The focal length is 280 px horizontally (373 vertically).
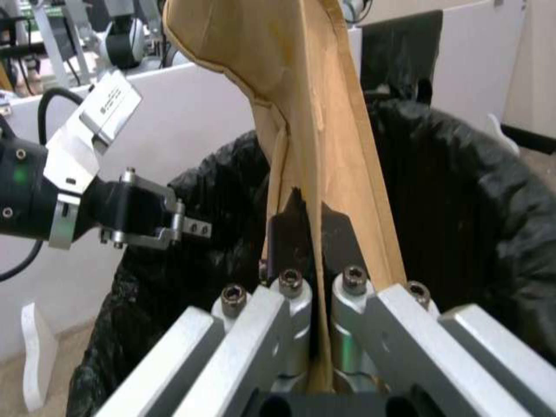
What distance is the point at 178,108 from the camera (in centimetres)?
61.0

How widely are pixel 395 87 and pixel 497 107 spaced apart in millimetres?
561

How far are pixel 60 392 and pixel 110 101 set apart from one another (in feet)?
2.002

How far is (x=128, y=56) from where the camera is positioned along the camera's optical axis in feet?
6.540

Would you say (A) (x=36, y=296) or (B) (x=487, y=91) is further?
(B) (x=487, y=91)

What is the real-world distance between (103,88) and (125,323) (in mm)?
131

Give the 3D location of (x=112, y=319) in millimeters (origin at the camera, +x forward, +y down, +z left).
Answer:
(194, 58, 116)

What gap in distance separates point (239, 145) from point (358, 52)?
597 mm

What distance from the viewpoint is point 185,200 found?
238 mm

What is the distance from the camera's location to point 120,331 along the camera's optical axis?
7.63 inches

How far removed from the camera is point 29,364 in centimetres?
56.7

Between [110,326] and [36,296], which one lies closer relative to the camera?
[110,326]

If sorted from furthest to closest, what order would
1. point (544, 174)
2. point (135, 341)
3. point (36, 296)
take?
point (544, 174) > point (36, 296) > point (135, 341)

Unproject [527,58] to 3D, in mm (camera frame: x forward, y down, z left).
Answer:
(1007, -408, -900)

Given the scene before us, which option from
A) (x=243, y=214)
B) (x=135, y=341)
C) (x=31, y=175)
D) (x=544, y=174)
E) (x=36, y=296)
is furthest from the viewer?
(x=544, y=174)

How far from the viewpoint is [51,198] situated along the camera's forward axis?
0.553 feet

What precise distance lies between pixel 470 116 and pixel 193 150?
988mm

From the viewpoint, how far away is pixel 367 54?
2.483 ft

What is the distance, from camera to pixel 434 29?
820 mm

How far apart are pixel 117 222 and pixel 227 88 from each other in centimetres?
50.7

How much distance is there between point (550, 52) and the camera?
3.124 feet

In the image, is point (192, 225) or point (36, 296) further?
point (36, 296)

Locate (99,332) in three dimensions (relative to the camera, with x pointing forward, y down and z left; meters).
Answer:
(0.188, 0.063, 0.121)
